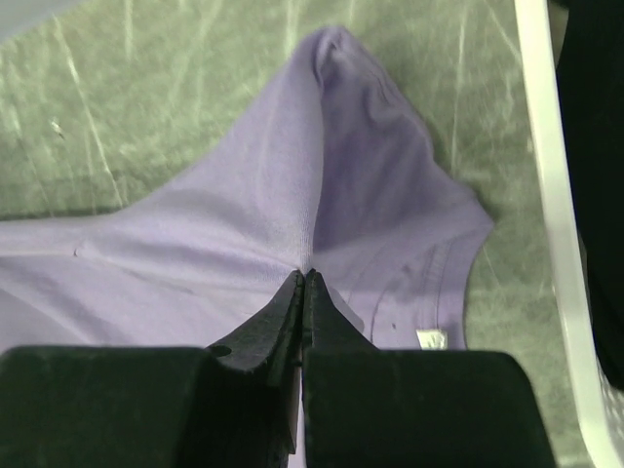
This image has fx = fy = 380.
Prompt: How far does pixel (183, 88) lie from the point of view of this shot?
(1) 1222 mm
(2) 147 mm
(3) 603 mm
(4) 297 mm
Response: 4

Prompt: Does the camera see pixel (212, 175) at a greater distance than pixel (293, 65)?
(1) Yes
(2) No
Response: 1

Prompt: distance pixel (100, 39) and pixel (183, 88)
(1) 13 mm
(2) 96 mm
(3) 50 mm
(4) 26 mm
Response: 2

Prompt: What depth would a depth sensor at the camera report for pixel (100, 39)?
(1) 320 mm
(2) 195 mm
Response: 1

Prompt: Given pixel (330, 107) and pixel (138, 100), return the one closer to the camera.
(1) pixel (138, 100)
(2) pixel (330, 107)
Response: 2

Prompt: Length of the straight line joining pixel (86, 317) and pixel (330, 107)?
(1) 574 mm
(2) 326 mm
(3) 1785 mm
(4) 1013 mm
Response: 2

